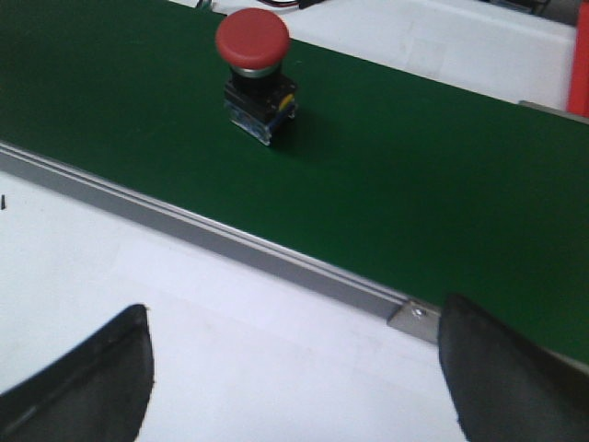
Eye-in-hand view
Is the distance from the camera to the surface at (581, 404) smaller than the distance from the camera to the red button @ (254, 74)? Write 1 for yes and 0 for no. 1
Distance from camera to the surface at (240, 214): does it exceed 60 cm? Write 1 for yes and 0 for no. 0
